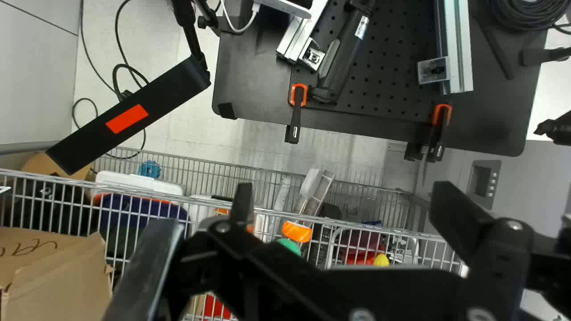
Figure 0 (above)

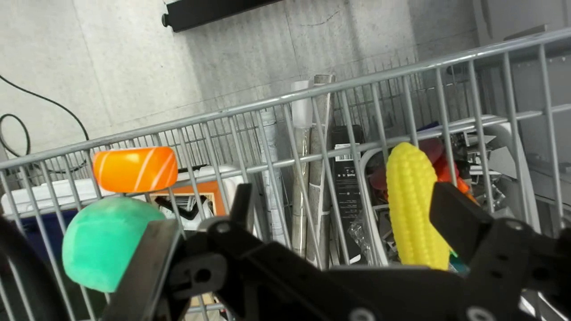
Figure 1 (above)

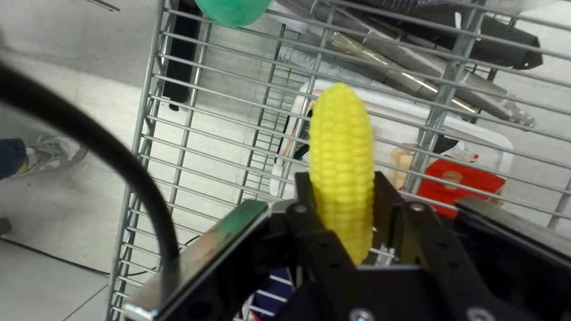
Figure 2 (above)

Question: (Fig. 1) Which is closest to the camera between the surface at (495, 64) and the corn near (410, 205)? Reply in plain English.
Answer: That's the corn near (410, 205).

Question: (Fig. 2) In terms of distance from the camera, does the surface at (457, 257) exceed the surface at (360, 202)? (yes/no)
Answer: no

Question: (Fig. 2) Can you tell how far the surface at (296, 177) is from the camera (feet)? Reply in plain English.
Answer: 0.5 feet or so.

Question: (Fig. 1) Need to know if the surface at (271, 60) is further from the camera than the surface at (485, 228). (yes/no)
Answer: yes

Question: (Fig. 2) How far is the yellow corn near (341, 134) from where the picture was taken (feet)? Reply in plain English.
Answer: Around 0.5 feet.

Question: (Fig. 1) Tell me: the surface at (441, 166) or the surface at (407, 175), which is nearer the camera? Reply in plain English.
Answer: Closer: the surface at (407, 175)

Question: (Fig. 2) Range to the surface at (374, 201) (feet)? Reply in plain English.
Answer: 0.5 feet or so.

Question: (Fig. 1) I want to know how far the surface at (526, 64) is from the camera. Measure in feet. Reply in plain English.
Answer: Roughly 2.0 feet from the viewpoint.

